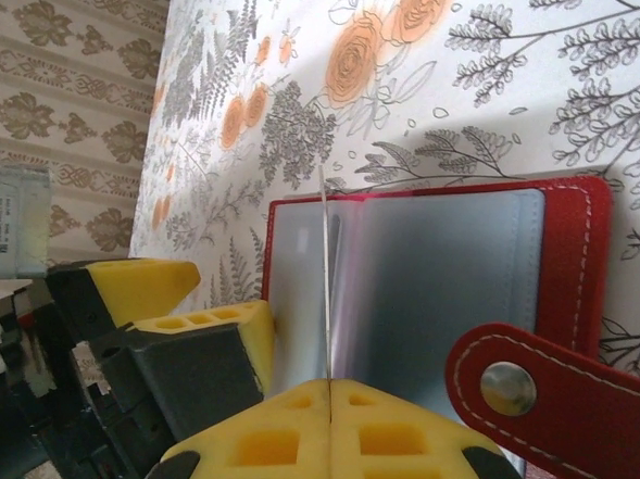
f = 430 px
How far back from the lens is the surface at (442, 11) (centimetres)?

14.7 centimetres

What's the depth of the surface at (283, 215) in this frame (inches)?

7.9 inches

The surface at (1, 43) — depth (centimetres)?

58.7 centimetres

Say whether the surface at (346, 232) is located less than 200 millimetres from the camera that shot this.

yes

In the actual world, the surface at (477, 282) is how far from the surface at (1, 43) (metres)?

0.734 metres

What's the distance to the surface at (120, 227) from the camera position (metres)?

0.662 metres

